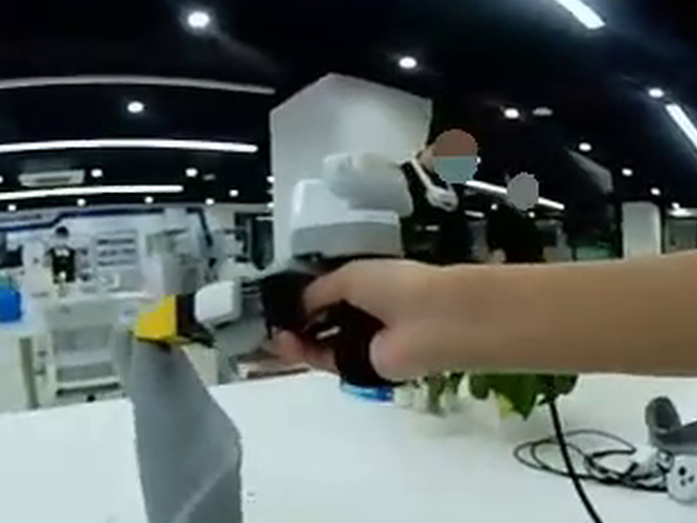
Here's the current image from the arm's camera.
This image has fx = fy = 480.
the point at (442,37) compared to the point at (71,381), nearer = the point at (71,381)
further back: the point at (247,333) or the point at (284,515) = the point at (284,515)
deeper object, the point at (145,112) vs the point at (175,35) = the point at (145,112)
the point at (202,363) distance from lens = 2.80 metres
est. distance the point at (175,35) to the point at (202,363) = 2.46 metres
